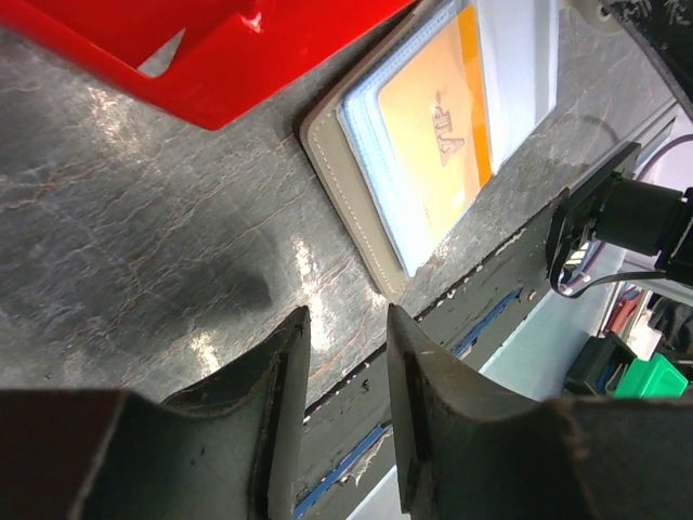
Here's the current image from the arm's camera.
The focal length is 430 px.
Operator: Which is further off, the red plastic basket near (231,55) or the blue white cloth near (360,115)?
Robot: the blue white cloth
